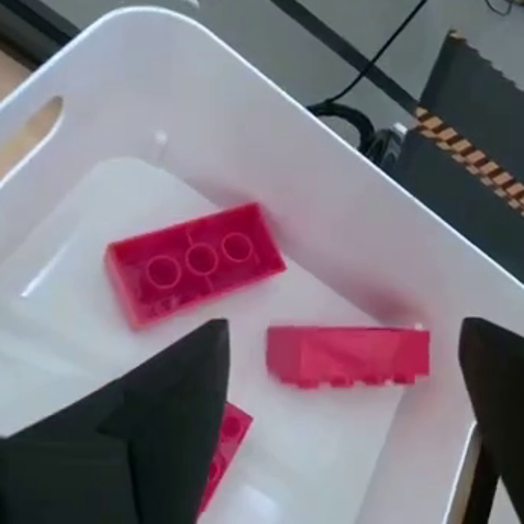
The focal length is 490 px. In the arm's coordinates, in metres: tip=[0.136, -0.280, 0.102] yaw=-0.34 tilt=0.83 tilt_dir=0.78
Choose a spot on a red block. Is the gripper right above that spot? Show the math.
Red block: at (174, 267)
Where the gripper would land: (210, 385)
Gap right in the image ≈ -0.023 m
Gap up in the image ≈ 0.038 m
Image right, in the arm's axes = (cos(yaw), sin(yaw)) = (cos(-0.34), sin(-0.34)) = (0.943, -0.333)
Image up, in the arm's axes = (-sin(yaw), cos(yaw)) = (0.333, 0.943)
Move = gap right × image right + gap up × image up = -0.023 × (0.943, -0.333) + 0.038 × (0.333, 0.943) = (-0.009, 0.043) m
Target = tip + move = (0.136, -0.280) + (-0.009, 0.043) = (0.127, -0.237) m
Length of the move = √((-0.009)² + 0.043²) = 0.044 m
Lined up (within 0.02 m)? 0.044 ≥ 0.02, so no
